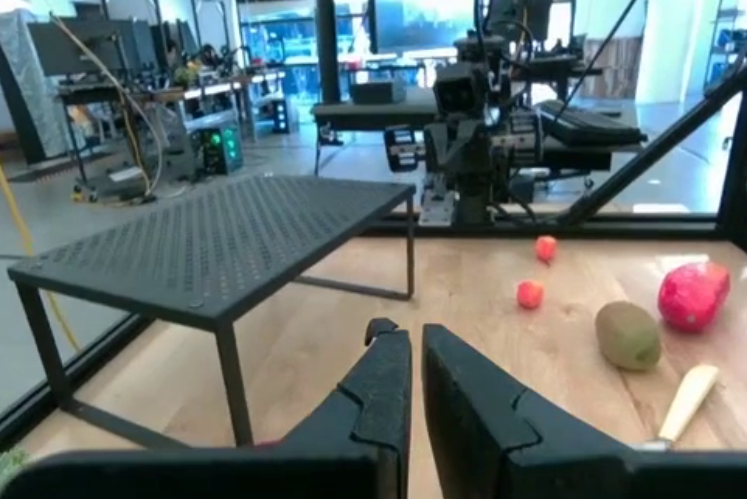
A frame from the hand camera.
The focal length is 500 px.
- lateral delta fingertips to the kiwi at (628,333)
[cm]
= right by 22
- How far ahead along the tool axis is the kiwi at (628,333) from the TCP in cm? Number only.
= 29
